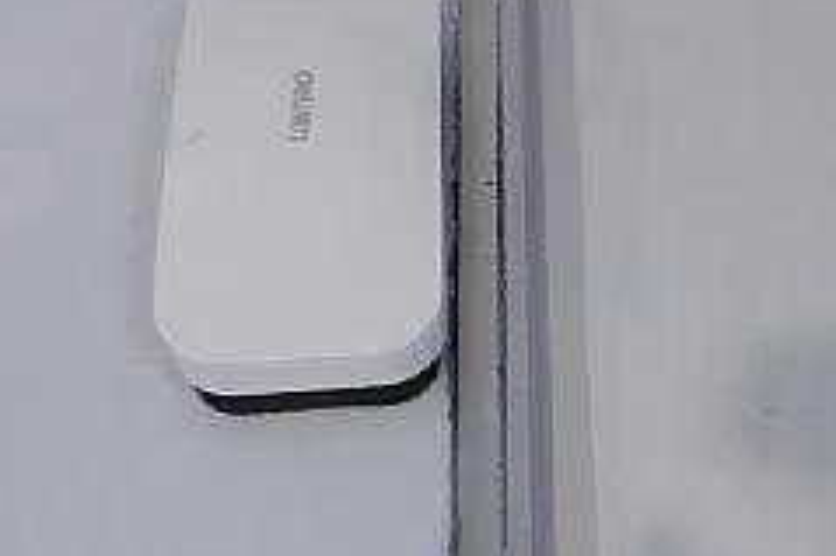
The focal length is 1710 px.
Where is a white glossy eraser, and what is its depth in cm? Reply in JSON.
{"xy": [299, 243], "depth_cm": 38.3}
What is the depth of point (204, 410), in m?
0.38
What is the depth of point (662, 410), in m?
0.39
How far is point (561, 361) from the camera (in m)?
0.40
